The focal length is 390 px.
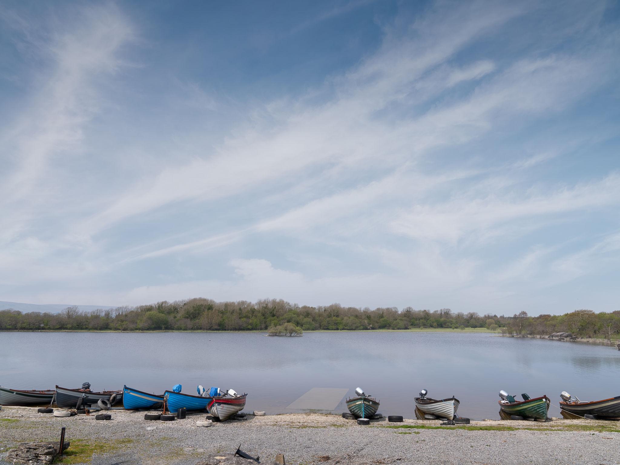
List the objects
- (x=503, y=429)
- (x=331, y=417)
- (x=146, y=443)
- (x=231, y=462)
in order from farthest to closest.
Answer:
(x=331, y=417) > (x=503, y=429) > (x=146, y=443) > (x=231, y=462)

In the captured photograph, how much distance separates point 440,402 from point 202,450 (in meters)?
12.7

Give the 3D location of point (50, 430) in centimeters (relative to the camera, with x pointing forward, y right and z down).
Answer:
(1480, -989, 757)

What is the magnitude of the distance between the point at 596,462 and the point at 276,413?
49.0 feet

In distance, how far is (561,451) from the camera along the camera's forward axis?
13156 millimetres

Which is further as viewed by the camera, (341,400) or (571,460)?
(341,400)

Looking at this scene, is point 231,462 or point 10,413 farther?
point 10,413

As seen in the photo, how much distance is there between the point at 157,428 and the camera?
52.5ft

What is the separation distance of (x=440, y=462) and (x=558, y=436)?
279 inches

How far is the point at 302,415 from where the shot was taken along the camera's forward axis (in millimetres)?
20922

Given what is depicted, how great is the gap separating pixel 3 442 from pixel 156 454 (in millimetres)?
5180

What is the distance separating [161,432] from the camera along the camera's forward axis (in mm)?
15344

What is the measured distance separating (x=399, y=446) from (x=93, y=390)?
81.7 feet

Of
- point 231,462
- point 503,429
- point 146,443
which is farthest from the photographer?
point 503,429

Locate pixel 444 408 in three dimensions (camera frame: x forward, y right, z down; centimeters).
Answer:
(2003, 697, 908)

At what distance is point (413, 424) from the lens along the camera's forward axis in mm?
18641

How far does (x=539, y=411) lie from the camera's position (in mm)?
20156

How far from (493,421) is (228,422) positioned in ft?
44.2

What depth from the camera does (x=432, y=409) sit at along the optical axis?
67.6 ft

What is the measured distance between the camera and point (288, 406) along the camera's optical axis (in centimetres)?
2422

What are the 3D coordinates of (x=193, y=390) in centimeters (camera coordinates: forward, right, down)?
(2833, -848, 1155)

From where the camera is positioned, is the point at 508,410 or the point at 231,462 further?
the point at 508,410

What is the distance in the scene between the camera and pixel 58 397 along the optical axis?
20516 mm
